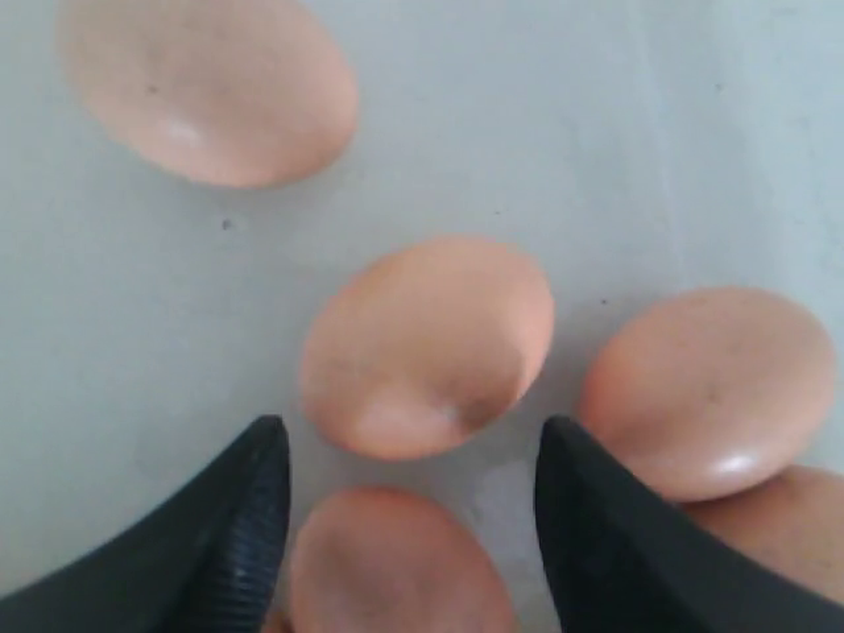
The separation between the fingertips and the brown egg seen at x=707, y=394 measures 0.058 metres.
